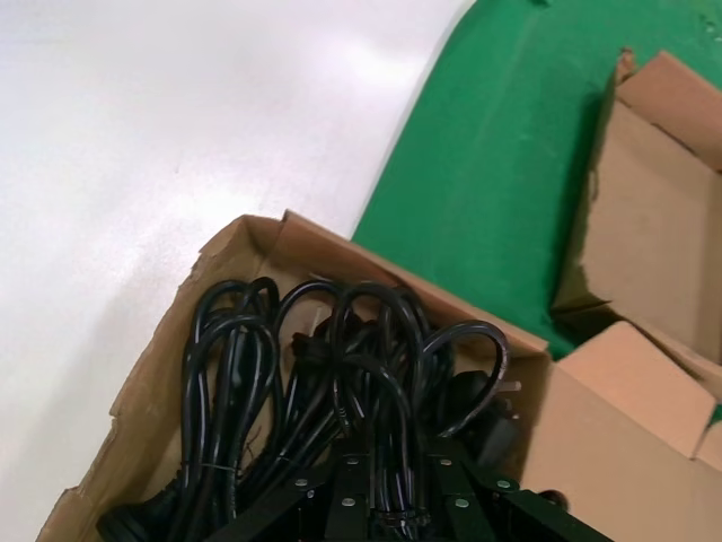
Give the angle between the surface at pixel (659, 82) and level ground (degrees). Roughly 82°.
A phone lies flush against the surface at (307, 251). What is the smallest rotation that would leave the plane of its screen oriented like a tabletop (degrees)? Roughly 82°.
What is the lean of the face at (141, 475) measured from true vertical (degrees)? Roughly 29°.
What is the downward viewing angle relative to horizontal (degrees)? Roughly 68°.
